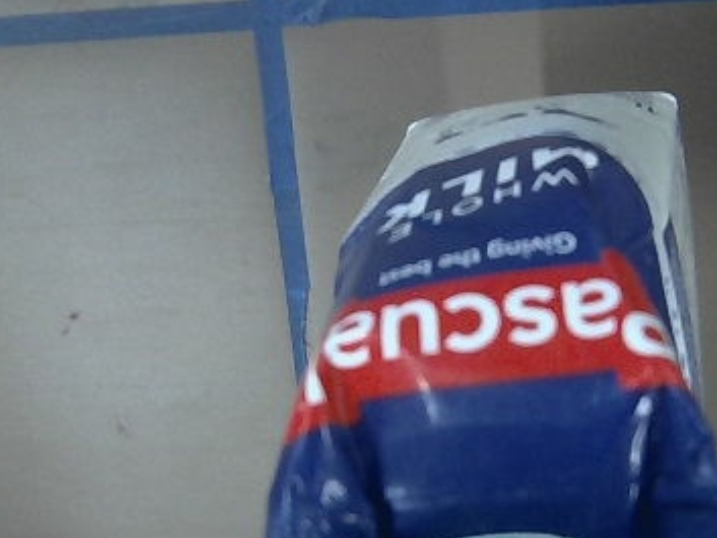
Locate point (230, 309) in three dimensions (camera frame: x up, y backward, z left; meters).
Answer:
(-0.016, -0.380, 0.050)

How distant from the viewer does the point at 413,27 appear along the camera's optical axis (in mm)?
336

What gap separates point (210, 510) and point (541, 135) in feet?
0.934

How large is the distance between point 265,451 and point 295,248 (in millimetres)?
91

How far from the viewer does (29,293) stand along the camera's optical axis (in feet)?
1.279

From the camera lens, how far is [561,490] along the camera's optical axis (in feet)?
0.384

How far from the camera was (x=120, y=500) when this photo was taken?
41.5 cm

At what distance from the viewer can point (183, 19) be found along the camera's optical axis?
34.7 centimetres

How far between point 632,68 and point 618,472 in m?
0.242

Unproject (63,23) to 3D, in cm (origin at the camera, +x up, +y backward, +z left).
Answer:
(8.7, -35.4, 10.4)

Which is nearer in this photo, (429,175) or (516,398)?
(516,398)

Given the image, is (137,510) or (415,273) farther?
(137,510)

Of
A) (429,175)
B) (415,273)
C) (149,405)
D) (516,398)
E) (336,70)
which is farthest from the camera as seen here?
(149,405)

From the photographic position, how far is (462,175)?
166mm

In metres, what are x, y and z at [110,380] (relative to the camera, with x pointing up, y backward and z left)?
(-0.046, -0.397, 0.102)

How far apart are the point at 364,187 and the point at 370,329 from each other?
22.5cm

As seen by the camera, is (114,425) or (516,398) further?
(114,425)

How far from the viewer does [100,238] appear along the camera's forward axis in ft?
1.239

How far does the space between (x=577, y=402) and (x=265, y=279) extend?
0.263 metres

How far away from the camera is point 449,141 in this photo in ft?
0.623

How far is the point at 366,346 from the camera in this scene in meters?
0.133

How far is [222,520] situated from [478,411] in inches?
12.32

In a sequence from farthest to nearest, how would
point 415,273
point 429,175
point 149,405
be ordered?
point 149,405
point 429,175
point 415,273
